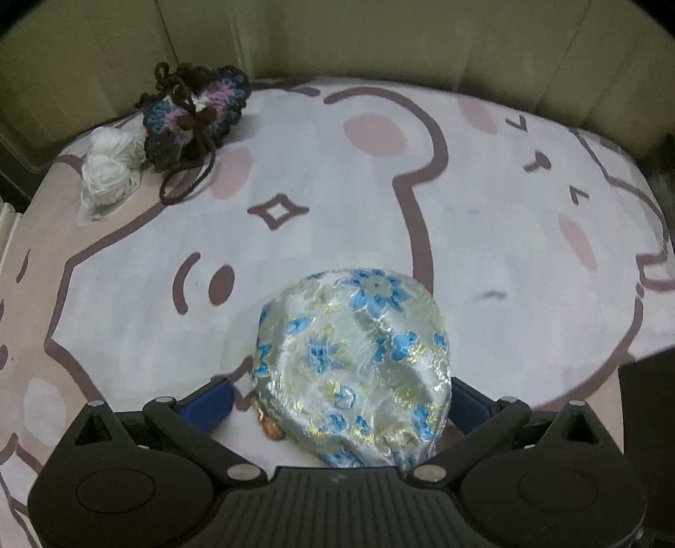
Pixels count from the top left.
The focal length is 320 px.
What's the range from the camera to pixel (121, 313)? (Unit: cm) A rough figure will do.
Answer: The depth is 16 cm.
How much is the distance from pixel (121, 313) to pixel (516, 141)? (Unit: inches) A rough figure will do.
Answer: About 13 in.
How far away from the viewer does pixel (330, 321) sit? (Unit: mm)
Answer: Roughly 130 mm from the viewpoint.
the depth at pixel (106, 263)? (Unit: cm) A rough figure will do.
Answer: Its depth is about 17 cm.
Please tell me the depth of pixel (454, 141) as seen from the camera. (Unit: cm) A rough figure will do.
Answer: Roughly 20 cm.
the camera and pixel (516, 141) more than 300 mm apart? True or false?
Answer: false
